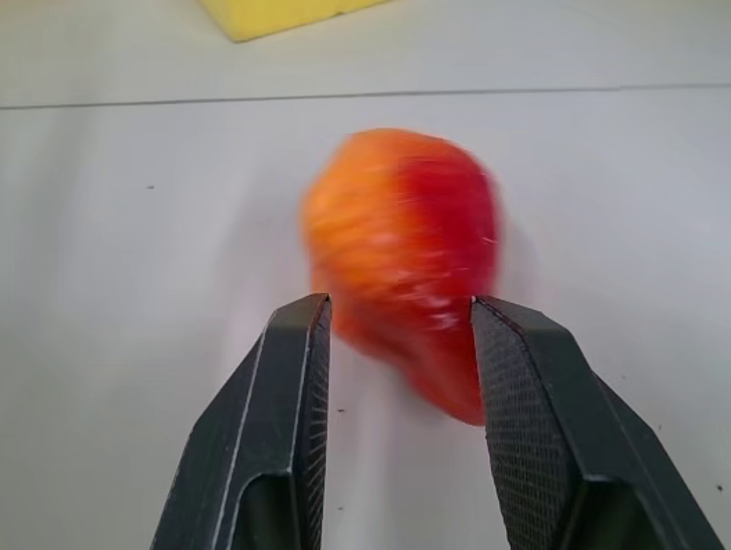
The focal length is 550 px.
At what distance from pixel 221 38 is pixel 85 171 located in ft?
0.358

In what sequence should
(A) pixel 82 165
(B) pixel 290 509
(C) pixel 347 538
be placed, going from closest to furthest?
(B) pixel 290 509 → (C) pixel 347 538 → (A) pixel 82 165

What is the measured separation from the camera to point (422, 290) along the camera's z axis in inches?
4.34

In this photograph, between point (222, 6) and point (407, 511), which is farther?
point (222, 6)

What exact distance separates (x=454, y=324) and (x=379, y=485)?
0.137 feet

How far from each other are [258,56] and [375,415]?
0.195 metres

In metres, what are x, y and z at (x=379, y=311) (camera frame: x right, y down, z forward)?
(0.003, 0.008, 0.115)

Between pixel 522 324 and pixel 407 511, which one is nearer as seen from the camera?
pixel 522 324

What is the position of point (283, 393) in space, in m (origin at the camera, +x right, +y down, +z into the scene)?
(-0.010, 0.015, 0.067)

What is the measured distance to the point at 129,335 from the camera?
155 millimetres

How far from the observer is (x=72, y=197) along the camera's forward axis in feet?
0.635

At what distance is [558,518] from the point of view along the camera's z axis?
6.2 centimetres

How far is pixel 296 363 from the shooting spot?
0.071 meters

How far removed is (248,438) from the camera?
62 mm

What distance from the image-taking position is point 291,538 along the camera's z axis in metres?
0.063

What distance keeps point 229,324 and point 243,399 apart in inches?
3.69

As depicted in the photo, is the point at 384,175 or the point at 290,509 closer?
the point at 290,509

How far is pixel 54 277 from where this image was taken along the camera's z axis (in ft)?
0.554

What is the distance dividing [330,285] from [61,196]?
12.7cm

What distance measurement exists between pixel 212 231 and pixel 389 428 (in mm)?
92

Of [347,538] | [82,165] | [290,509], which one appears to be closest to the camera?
[290,509]

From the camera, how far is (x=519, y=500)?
0.074 metres

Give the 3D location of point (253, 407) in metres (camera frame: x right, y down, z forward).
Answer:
(-0.014, 0.016, 0.066)
